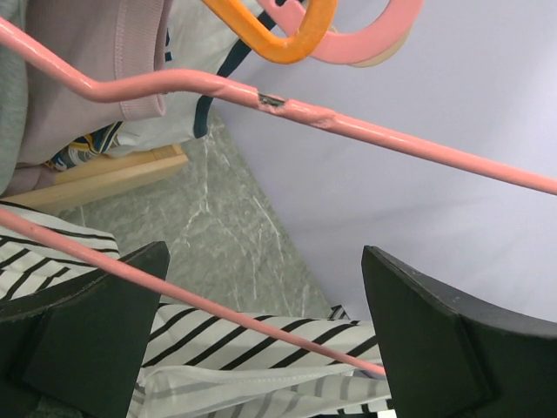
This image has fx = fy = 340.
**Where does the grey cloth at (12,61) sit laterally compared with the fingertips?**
Left: 14.6 cm.

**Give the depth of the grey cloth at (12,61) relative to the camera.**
Approx. 19.2 cm.

